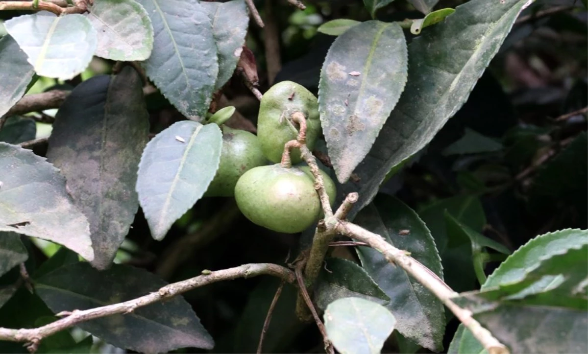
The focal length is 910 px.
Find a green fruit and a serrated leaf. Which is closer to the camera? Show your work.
Green fruit: at (281, 197), depth ≈ 24.0 cm
Serrated leaf: at (103, 154), depth ≈ 26.8 cm
Compare the depths: 24.0 < 26.8
Closer to the camera: green fruit
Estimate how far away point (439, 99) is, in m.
0.27
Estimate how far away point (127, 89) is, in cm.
28.1
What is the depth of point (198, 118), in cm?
26.1
